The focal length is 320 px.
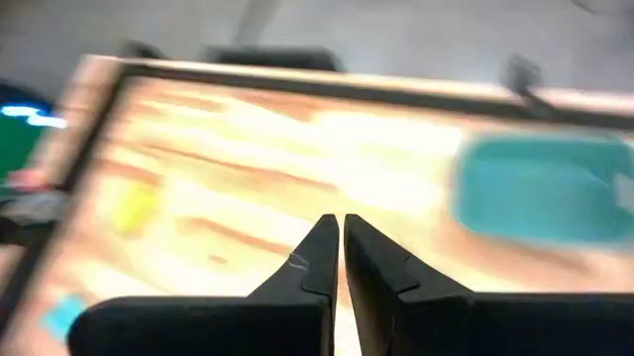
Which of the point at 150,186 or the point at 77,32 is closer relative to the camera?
the point at 150,186

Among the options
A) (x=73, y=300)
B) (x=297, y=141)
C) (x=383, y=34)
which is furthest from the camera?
(x=383, y=34)

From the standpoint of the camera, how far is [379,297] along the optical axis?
0.230 feet

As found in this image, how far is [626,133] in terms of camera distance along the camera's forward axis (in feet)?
1.102

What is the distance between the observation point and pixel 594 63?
1.131m

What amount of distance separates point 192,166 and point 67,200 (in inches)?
11.70

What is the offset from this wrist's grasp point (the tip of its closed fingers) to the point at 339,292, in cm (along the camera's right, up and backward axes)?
(1.9, -12.3, -28.5)

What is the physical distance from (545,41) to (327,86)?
3.924 feet

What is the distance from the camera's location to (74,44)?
2389 mm

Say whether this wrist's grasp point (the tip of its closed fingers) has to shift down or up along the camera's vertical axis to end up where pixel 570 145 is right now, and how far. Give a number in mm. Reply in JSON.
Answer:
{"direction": "up", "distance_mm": 52}

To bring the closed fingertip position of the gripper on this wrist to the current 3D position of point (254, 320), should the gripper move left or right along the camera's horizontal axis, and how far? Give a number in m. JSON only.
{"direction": "left", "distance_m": 0.017}

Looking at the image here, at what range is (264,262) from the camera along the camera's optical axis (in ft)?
1.449

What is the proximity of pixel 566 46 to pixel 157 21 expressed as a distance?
229.2cm

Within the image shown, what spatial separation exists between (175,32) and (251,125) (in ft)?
6.282

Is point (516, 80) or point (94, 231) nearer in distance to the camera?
point (516, 80)

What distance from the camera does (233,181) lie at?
50.1cm

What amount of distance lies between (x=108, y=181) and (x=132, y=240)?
0.472 feet

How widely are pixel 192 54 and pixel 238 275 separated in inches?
71.59

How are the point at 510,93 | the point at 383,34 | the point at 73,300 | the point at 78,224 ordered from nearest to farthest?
the point at 510,93, the point at 73,300, the point at 78,224, the point at 383,34

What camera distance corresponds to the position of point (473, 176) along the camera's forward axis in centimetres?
37.8

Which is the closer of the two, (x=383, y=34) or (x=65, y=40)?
(x=383, y=34)

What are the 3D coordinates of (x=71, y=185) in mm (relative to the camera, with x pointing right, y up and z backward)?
(-479, -18, -628)

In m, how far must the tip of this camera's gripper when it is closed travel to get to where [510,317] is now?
0.075

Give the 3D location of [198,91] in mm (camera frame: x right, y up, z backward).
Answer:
(-213, 155, -588)

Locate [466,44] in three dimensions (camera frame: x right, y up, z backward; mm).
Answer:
(626, 550, -1327)

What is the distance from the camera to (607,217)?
1.043 ft

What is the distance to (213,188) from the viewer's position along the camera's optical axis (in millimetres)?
510
